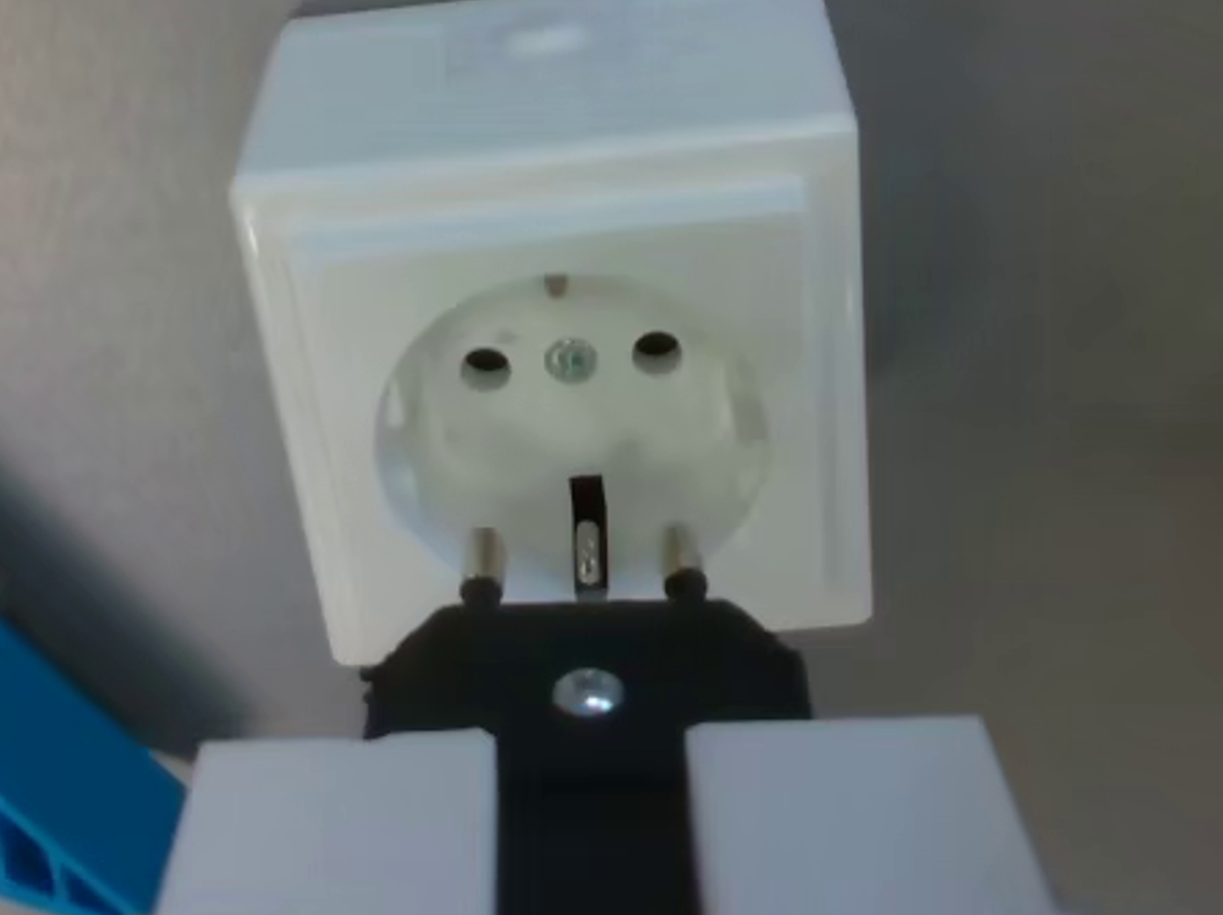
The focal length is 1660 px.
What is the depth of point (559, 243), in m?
0.16
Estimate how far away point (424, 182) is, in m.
0.15
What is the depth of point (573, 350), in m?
0.18
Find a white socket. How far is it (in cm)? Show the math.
Pixel: (548, 182)
Endpoints: (265, 341), (859, 292)
Span in pixels = √((859 - 265)² + (341 - 292)²) = 596 px
Real span ≈ 5.8 cm
Distance = focal length × real span / span in pixels = 1660 × 5.8 / 596 = 16.2 cm
